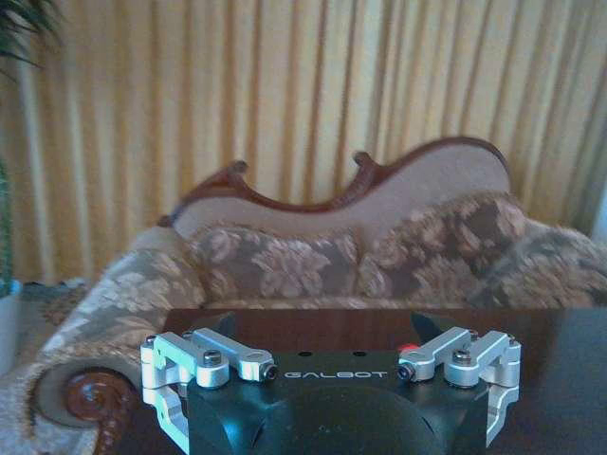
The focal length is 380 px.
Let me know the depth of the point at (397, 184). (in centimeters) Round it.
175 cm
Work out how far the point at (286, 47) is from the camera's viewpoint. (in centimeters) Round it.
200 cm
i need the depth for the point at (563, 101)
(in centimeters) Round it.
241 cm
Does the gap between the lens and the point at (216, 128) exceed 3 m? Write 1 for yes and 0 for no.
0
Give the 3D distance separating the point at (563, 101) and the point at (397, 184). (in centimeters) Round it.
155 cm
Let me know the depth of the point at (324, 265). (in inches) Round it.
60 in
